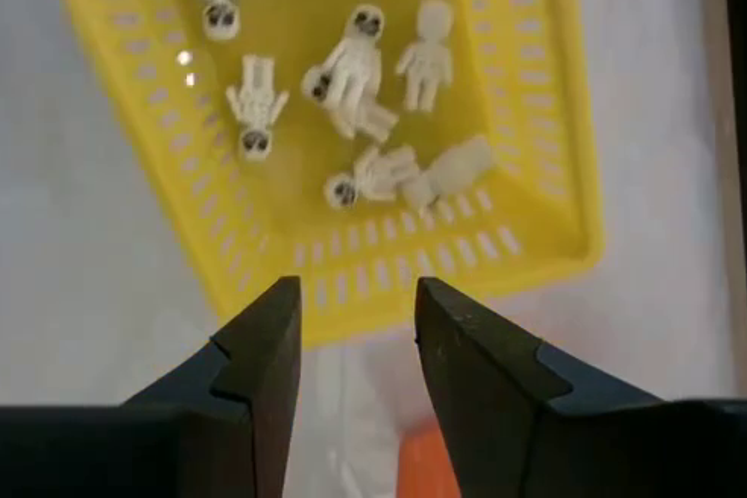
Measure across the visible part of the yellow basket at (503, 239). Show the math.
Physical size ≈ 12.0 cm
Edges: (137, 148), (592, 148)
Size in the image = 592 - 137 = 455 px
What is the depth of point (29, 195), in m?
0.193
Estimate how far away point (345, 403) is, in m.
0.236
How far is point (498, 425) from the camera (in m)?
0.072
